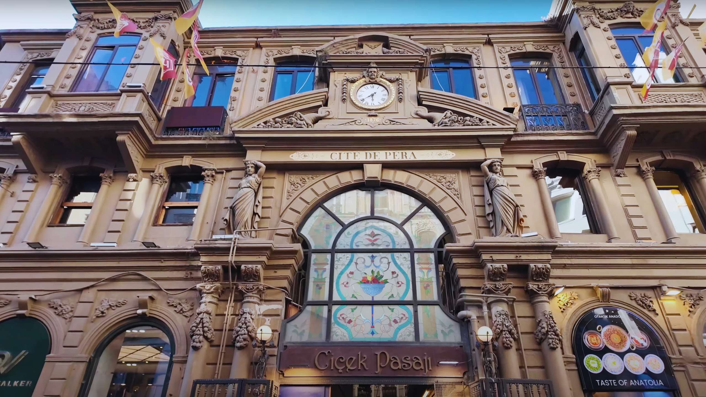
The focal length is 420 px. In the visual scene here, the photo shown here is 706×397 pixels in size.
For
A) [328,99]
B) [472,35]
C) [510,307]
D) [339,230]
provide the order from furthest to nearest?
1. [472,35]
2. [328,99]
3. [339,230]
4. [510,307]

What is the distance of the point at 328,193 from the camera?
12.6 meters

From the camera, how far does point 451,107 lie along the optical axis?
1372 cm

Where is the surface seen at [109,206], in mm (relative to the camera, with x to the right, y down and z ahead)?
(-7295, 236, 12688)

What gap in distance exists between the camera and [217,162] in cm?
1347

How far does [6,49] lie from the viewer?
56.7ft

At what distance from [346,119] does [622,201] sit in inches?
334

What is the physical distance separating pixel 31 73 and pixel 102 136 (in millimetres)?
7122

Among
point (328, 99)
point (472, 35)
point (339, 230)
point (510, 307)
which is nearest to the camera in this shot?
point (510, 307)

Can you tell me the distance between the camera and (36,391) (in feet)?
32.3

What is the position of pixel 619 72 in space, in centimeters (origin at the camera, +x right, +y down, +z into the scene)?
(844, -400, 1339)

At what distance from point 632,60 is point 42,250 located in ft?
62.4

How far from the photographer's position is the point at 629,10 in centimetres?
1508

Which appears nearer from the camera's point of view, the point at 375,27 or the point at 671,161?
the point at 671,161

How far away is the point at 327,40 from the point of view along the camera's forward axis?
55.9 feet

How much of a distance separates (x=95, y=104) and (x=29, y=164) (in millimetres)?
2623

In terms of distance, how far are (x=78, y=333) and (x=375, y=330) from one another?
745 centimetres

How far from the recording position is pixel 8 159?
13.8 m

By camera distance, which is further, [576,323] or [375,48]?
[375,48]

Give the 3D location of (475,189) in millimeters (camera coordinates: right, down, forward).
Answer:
(3588, -254, 12375)

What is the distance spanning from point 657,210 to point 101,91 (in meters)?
17.2

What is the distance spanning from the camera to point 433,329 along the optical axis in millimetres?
10492

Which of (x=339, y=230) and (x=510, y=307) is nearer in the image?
(x=510, y=307)
